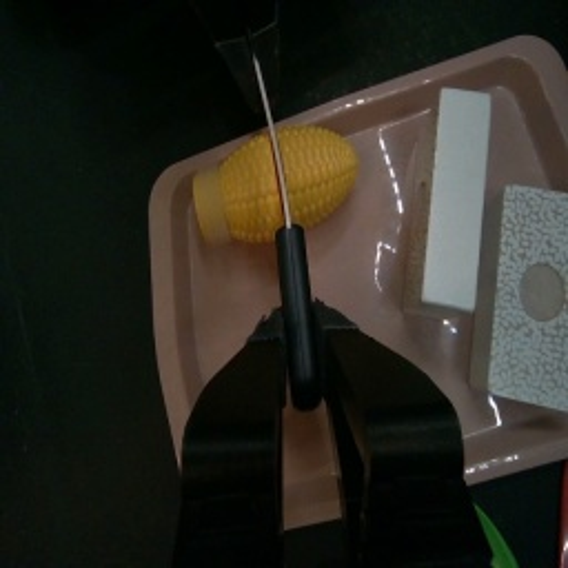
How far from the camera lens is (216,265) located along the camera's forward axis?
0.18 metres

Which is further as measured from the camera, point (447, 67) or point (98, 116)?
point (98, 116)

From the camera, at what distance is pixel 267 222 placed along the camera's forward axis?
14.9 centimetres

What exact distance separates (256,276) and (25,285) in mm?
132

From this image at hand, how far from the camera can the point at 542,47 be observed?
16.4 centimetres

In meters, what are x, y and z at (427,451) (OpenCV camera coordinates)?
(0.029, 0.026, 0.072)

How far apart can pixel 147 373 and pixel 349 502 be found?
0.12 metres

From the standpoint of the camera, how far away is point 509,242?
5.53 inches

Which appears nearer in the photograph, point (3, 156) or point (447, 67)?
point (447, 67)

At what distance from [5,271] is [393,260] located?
0.21m

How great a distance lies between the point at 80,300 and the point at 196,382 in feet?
0.25

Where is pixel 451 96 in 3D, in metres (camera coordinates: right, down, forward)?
(0.066, -0.055, 0.137)

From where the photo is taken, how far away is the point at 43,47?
21.5cm

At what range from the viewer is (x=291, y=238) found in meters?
0.13

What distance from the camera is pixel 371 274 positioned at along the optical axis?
0.17m

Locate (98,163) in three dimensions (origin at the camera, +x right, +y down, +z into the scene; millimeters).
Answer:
(-108, -51, 199)

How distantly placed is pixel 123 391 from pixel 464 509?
162 mm

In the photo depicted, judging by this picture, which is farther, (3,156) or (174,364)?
(3,156)

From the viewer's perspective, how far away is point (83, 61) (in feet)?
0.69

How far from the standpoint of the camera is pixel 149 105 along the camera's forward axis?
0.20 meters

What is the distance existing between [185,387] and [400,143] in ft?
0.46
